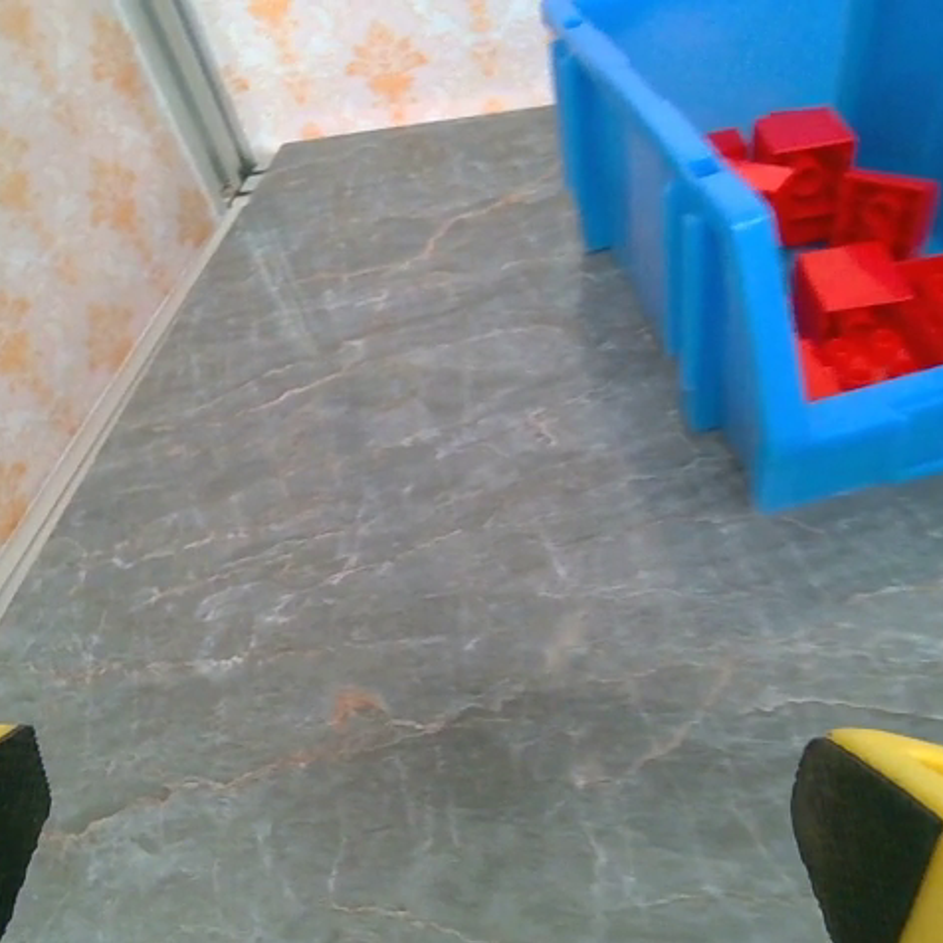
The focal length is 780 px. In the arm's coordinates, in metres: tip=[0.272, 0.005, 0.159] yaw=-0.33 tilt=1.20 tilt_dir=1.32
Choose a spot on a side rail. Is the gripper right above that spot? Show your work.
Side rail: pixel (66, 476)
Going straight down, the gripper lands: below the picture
Gap right in the picture ≈ -0.220 m
Gap up in the picture ≈ 0.230 m
Picture right, in the arm's axes = (cos(yaw), sin(yaw)) = (cos(-0.33), sin(-0.33)) = (0.946, -0.324)
Picture up, in the arm's axes = (-sin(yaw), cos(yaw)) = (0.324, 0.946)
Move = gap right × picture right + gap up × picture up = -0.220 × (0.946, -0.324) + 0.230 × (0.324, 0.946) = (-0.134, 0.289) m
New position = tip + move = (0.272, 0.005) + (-0.134, 0.289) = (0.138, 0.294) m
Length of the move = √((-0.134)² + 0.289²) = 0.319 m
Lined up (within 0.02 m)? 0.319 ≥ 0.02, so no
